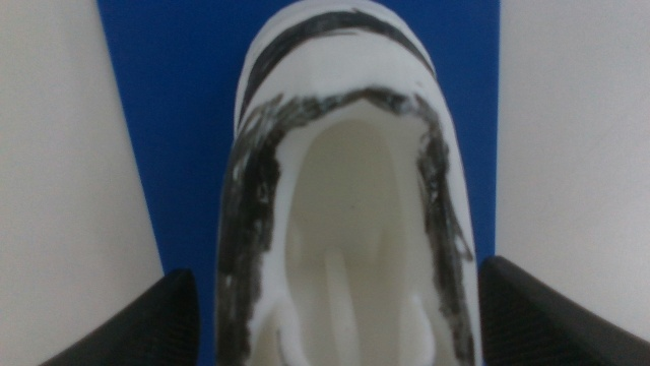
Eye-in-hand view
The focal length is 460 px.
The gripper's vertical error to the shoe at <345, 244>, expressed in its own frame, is 0.029 m up.
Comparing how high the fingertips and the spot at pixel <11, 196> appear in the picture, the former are lower.
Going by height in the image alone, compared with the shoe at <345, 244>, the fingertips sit lower.
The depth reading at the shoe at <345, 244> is 0.089 m.
